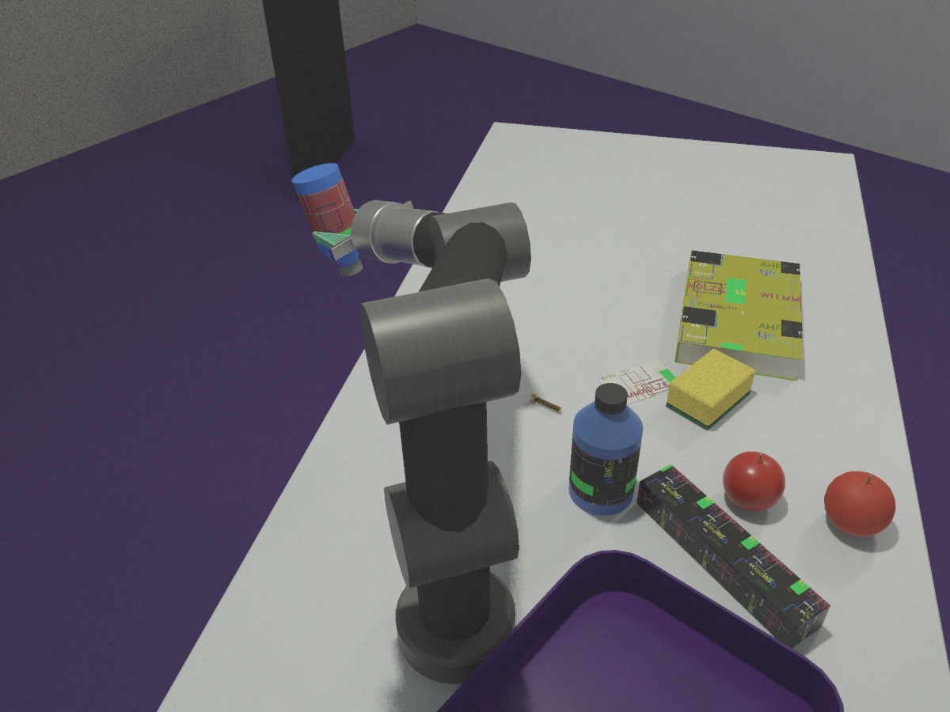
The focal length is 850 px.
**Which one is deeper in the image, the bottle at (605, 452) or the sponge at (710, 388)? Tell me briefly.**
The sponge is further away.

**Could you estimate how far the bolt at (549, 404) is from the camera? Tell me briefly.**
It's roughly 968 mm from the lens.

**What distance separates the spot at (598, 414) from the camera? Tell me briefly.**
The spot at (598, 414) sits about 795 mm away.

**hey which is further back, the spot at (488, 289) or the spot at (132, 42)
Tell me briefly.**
the spot at (132, 42)

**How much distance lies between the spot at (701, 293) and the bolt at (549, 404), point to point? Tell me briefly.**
I get 274 mm.

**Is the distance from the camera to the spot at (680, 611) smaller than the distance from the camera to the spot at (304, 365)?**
yes

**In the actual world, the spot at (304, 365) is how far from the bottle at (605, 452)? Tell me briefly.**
approx 1844 mm

